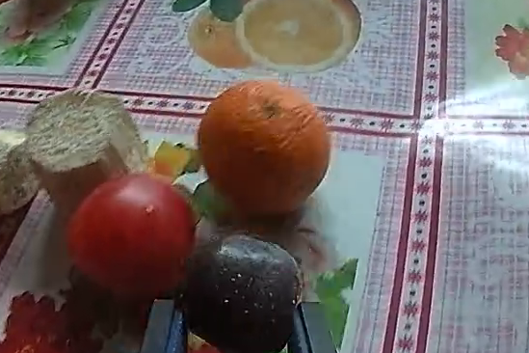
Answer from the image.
Judged by actual dimensions rather than image size, the smaller of the orange located at (x=262, y=139) and the dark round fruit located at (x=241, y=283) is the dark round fruit.
Looking at the image, the dark round fruit located at (x=241, y=283) is positioned relative to the orange located at (x=262, y=139) in this vertical direction: down.
In this photo, the way the red tomato located at (x=133, y=230) must go, left or right, to reach the orange located at (x=262, y=139) is right.
The horizontal direction the dark round fruit located at (x=241, y=283) must move in the image to reach the red tomato located at (x=133, y=230) is left.
The answer for where the red tomato located at (x=133, y=230) is vertically in the image relative to the orange located at (x=262, y=139) is down.
